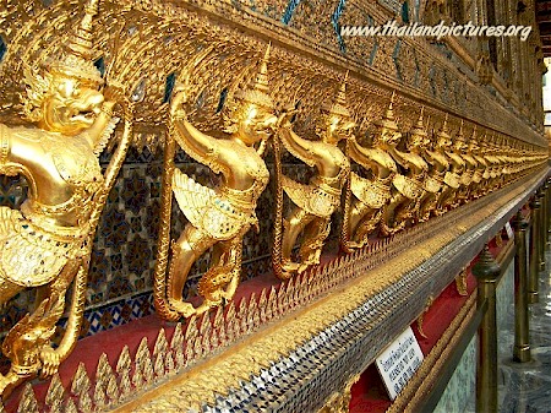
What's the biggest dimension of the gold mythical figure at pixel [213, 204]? 0.7 meters
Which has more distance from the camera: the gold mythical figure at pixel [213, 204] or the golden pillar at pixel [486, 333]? The golden pillar
